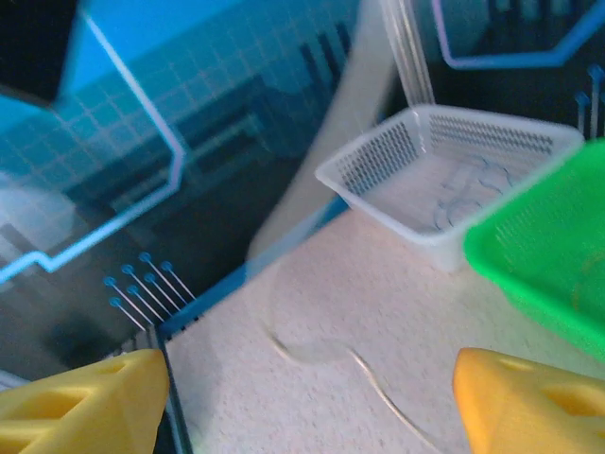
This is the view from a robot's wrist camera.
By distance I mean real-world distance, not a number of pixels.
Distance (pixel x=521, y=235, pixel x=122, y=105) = 594 mm
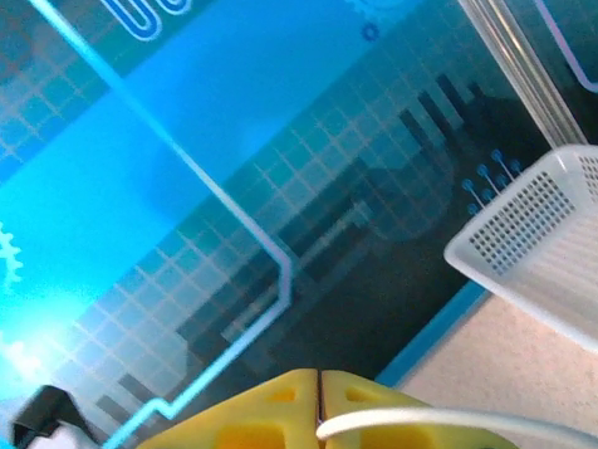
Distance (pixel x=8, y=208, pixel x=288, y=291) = 397 mm
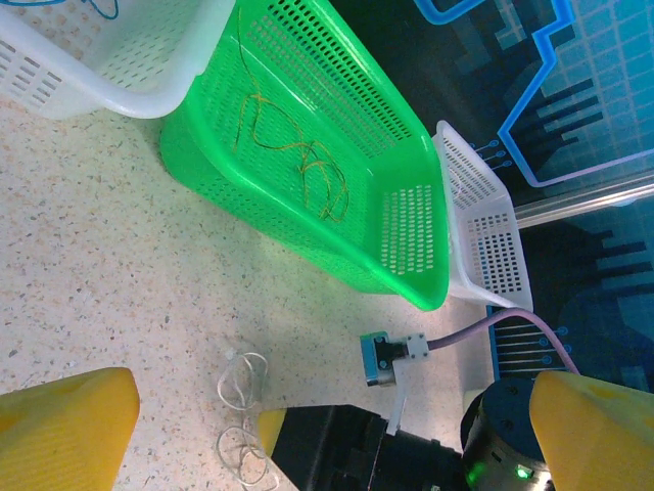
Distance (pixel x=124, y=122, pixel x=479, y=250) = 708 mm
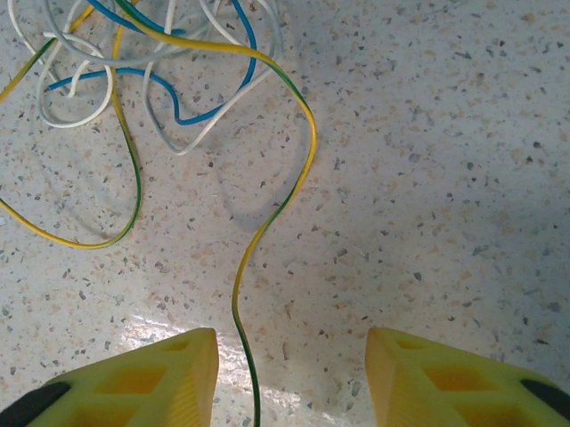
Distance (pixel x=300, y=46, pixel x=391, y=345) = 106 mm
